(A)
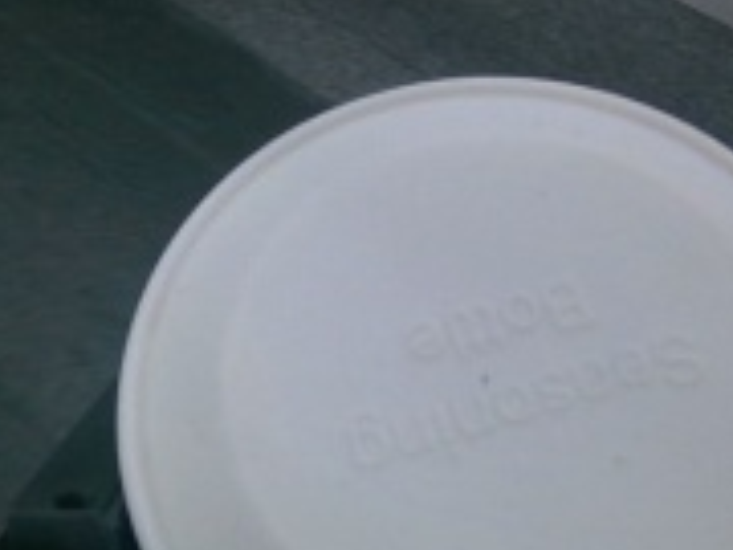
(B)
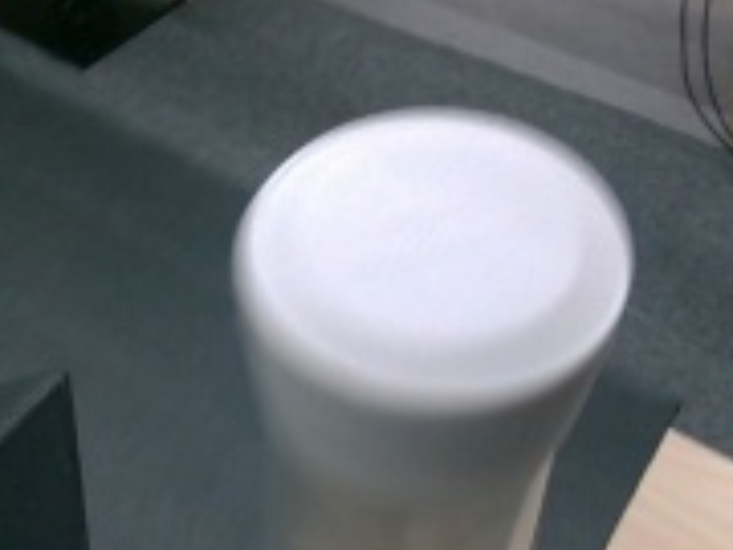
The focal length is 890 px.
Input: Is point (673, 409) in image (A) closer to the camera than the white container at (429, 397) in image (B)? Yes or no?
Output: yes
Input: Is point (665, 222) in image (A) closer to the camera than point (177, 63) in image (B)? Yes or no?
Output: yes
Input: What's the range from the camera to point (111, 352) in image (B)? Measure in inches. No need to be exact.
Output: 12
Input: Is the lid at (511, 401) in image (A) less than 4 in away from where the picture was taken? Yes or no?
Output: yes
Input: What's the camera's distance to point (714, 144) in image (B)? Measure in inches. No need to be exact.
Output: 68
